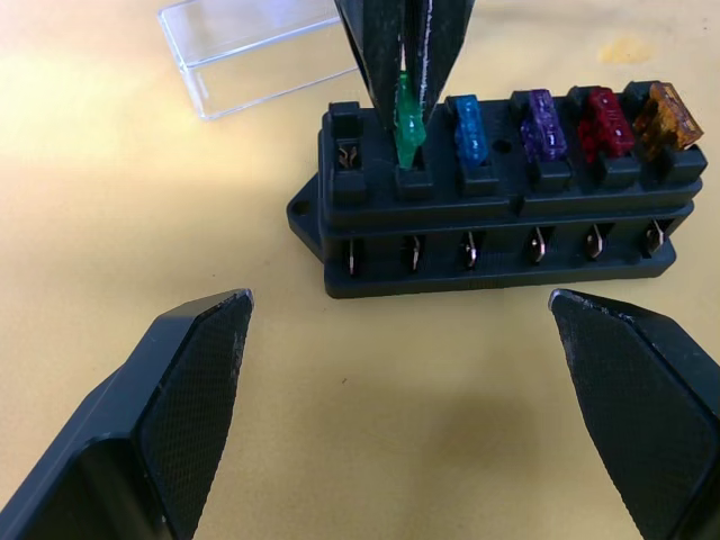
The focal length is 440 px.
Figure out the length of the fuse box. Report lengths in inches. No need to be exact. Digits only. 4
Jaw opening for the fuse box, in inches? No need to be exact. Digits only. 2
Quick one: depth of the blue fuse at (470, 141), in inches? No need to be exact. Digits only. 4
